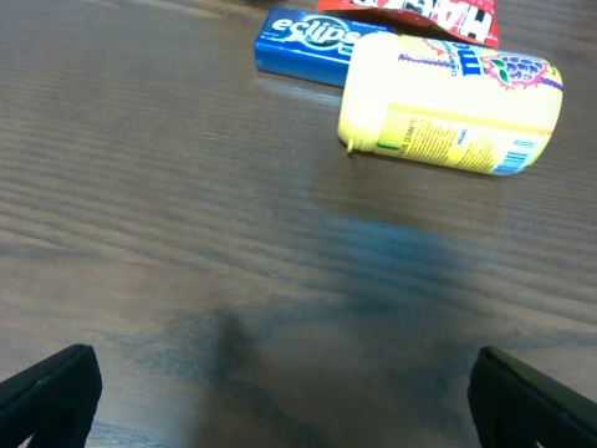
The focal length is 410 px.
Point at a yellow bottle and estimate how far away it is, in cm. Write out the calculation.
Position in the image: (450, 105)
Edge pixels: (344, 87), (557, 121)
Size in the image = √((557 − 344)² + (121 − 87)²) = 216 px
Real size ≈ 9.2 cm
Depth = focal length × real size / size in the image = 410 × 9.2 / 216 = 17.5 cm
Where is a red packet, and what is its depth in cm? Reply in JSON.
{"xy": [465, 18], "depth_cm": 24.6}
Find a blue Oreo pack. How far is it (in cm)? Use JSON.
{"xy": [305, 41], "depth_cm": 23.0}
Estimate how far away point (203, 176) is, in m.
0.214
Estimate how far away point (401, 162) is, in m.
0.218
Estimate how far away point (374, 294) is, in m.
0.185
